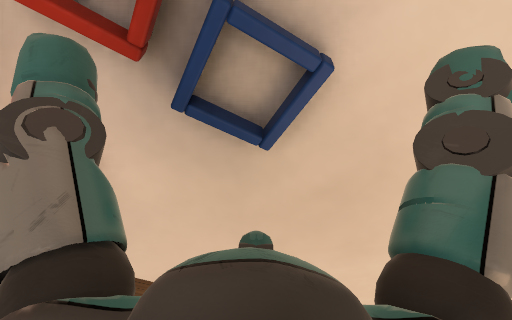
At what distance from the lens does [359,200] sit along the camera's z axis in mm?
261

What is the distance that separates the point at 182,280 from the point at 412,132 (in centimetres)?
21.4

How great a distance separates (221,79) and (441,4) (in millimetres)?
128

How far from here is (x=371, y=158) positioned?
0.223 m

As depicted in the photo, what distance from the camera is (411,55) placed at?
16.3 centimetres

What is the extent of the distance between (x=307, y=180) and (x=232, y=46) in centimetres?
13.2

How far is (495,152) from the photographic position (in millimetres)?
62

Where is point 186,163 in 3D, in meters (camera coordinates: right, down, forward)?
(-0.059, 0.003, 0.233)

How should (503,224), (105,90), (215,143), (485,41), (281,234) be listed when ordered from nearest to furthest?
(503,224), (485,41), (105,90), (215,143), (281,234)

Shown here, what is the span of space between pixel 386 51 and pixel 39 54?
16.6 centimetres

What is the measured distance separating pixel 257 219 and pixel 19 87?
0.240 meters

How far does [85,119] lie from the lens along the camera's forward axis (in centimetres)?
7.5

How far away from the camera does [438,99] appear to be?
8.1cm

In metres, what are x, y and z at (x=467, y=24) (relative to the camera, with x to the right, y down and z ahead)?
(0.116, -0.075, 0.150)

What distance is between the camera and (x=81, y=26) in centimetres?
13.7

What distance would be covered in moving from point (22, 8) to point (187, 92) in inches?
3.93

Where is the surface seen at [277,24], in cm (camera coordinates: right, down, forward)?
(1.2, -7.6, 15.3)

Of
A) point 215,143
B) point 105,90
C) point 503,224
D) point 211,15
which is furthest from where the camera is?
point 215,143

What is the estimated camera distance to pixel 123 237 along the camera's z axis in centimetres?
6.6

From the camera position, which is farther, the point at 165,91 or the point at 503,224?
the point at 165,91

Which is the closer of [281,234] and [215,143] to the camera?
[215,143]

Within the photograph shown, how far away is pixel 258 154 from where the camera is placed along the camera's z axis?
8.79 inches

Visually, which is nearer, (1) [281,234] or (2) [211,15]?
(2) [211,15]
